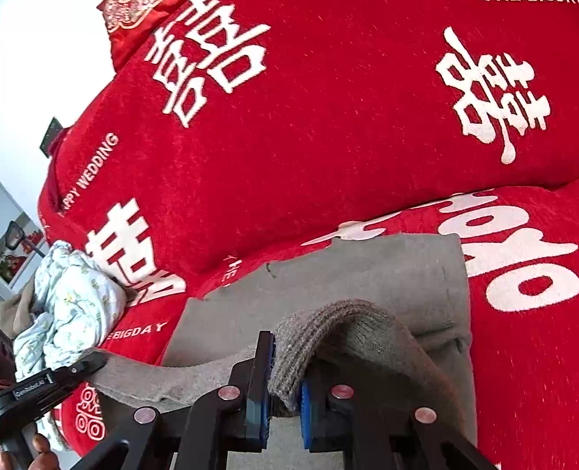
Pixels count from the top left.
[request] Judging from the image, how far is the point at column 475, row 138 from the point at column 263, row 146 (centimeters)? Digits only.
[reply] 31.0
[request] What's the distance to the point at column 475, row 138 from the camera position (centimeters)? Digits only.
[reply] 29.7
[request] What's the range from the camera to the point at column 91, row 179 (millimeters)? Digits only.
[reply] 596
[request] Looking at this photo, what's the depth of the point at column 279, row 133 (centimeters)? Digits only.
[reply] 38.7
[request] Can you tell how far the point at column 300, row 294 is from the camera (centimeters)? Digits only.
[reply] 35.8
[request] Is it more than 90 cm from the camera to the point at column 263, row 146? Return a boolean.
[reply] false
